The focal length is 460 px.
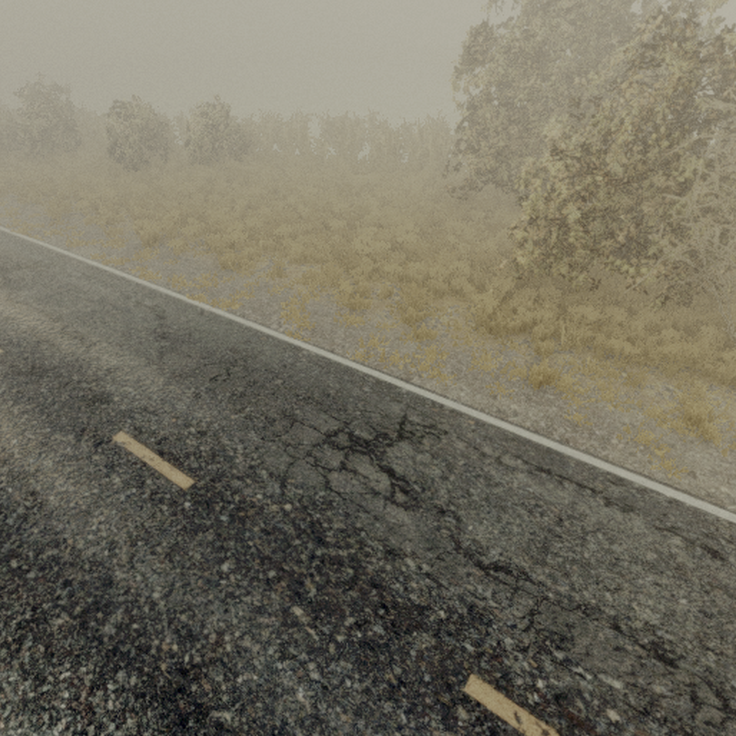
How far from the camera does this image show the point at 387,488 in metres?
6.12

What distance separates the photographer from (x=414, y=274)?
1153 centimetres

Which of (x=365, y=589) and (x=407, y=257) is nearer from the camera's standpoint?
(x=365, y=589)

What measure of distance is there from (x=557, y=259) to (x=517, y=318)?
1.50m

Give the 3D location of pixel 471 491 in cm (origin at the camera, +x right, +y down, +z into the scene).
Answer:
(137, 165, 611)

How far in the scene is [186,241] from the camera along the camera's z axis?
44.3 feet

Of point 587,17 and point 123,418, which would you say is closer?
point 123,418

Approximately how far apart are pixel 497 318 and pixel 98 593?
8115mm

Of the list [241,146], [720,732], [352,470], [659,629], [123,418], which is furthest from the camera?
[241,146]

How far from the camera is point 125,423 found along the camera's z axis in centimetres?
717

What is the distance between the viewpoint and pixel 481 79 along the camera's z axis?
12701 millimetres

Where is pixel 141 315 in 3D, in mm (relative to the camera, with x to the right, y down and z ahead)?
(-5056, -1152, 10028)

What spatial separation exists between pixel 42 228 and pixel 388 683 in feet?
57.9

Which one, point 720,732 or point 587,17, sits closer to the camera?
point 720,732

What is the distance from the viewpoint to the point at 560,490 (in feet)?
20.2

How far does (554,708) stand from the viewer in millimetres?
4132

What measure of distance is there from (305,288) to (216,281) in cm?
238

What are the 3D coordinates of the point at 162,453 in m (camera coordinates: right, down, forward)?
(-3.05, 1.27, 6.64)

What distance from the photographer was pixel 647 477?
21.1 feet

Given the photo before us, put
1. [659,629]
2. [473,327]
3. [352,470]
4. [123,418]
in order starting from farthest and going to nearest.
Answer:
[473,327] > [123,418] > [352,470] > [659,629]

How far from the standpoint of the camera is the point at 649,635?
4650 mm
